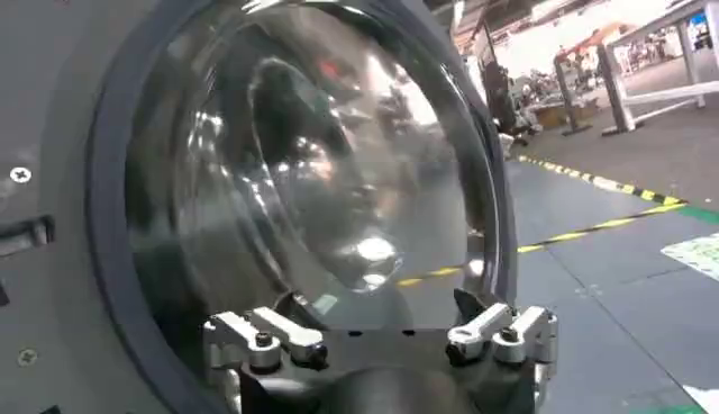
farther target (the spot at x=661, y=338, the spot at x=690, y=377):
The spot at x=661, y=338
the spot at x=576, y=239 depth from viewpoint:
145 cm
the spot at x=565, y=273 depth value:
122 cm
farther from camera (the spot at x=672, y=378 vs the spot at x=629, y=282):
The spot at x=629, y=282
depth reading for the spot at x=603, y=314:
94 cm
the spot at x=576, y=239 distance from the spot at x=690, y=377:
83 cm
